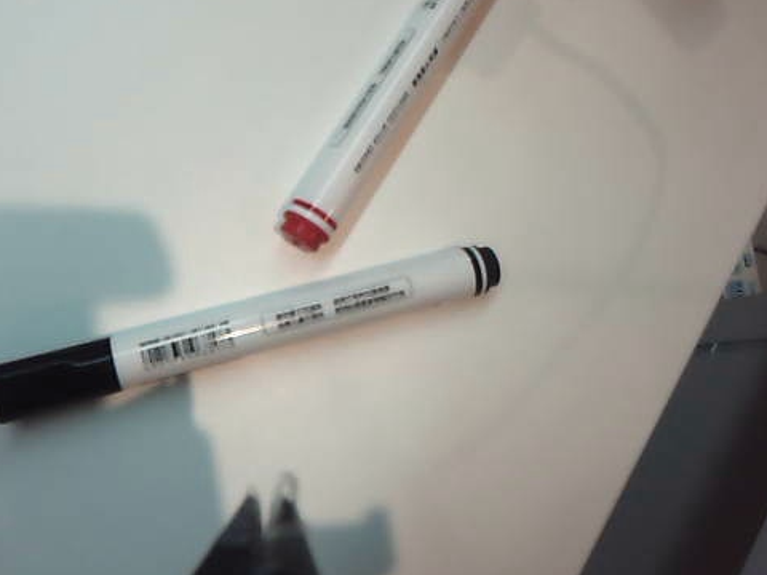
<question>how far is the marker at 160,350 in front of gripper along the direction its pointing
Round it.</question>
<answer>about 9 cm</answer>
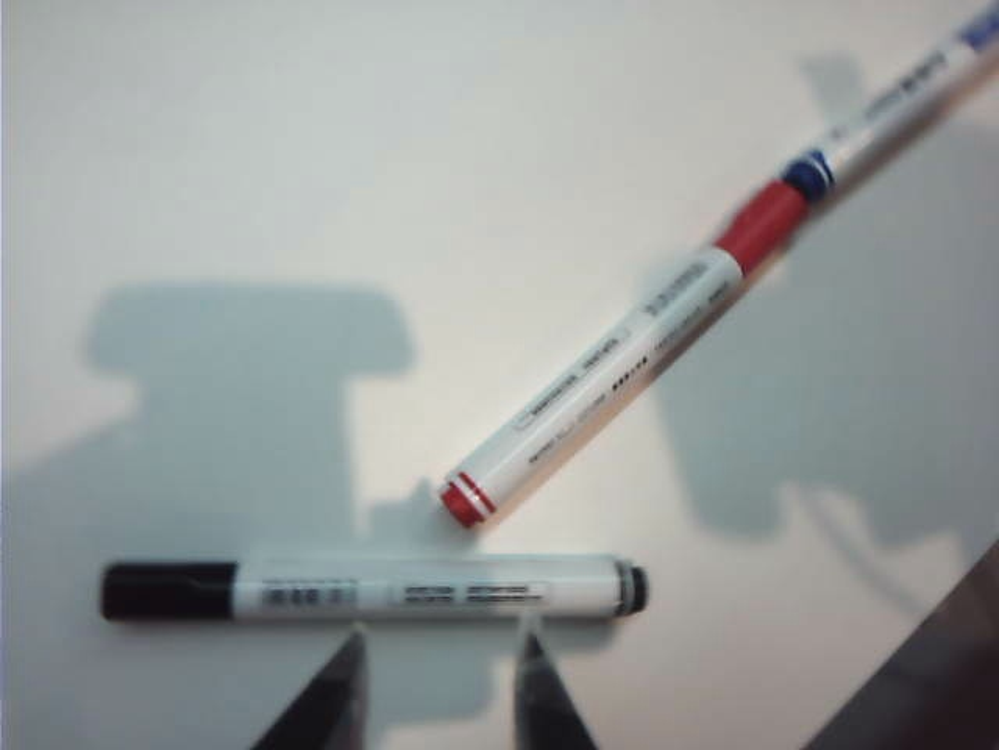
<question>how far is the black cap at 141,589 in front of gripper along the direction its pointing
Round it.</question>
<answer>about 6 cm</answer>
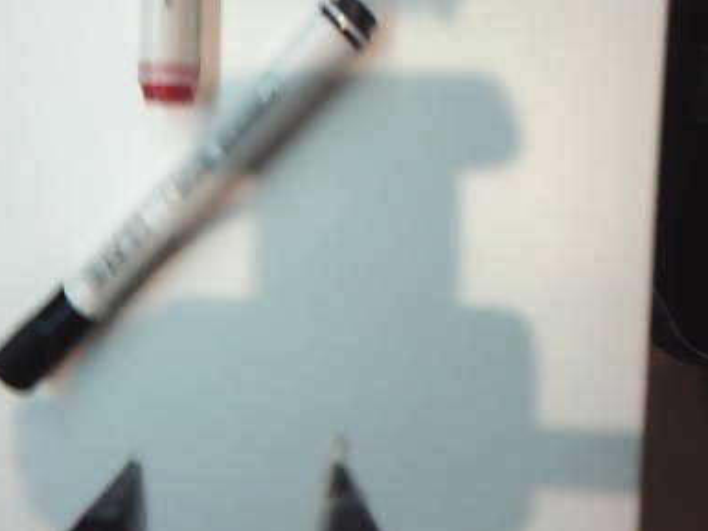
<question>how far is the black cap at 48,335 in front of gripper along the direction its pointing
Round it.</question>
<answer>about 12 cm</answer>
